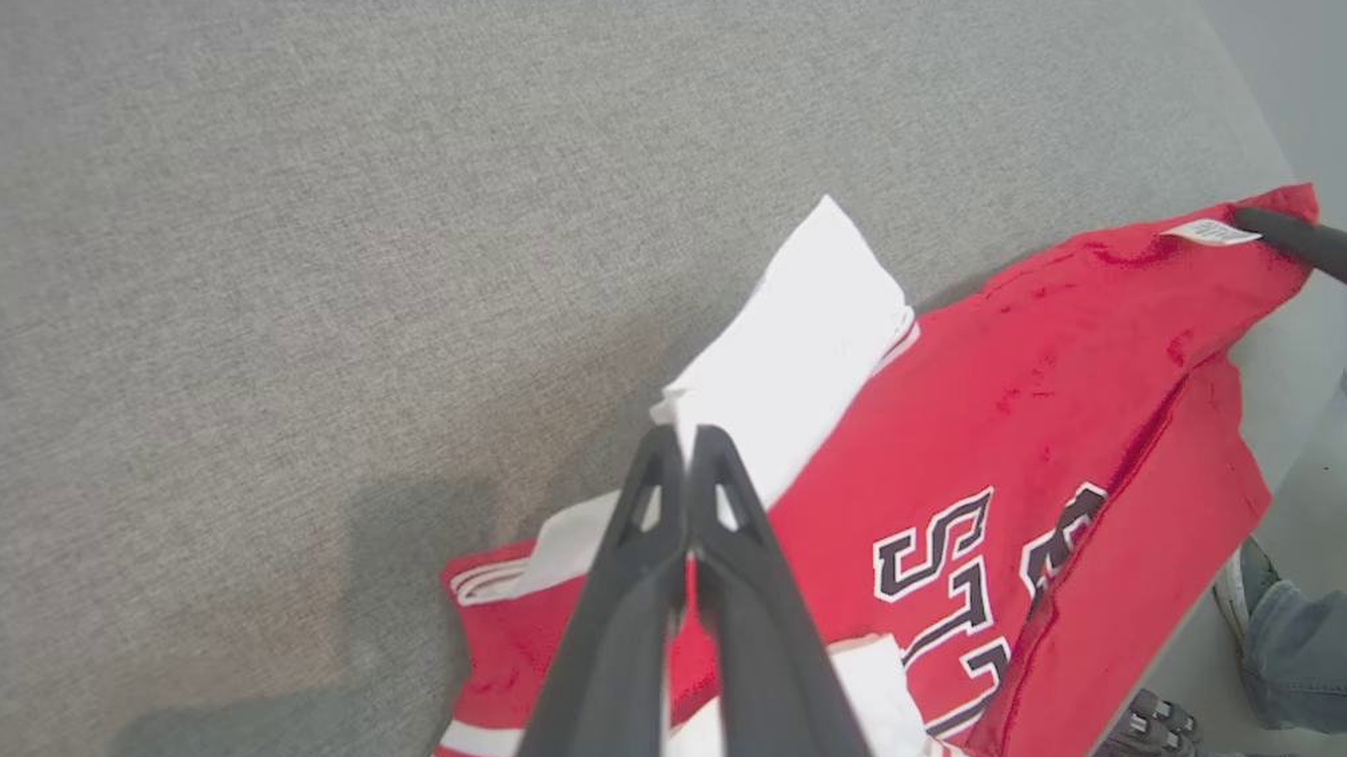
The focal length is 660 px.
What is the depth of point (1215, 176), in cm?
45.1
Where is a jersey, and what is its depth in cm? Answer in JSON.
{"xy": [1031, 462], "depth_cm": 27.8}
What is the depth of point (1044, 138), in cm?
36.8
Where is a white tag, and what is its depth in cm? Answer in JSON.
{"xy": [1210, 231], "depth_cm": 31.5}
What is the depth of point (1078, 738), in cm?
26.6
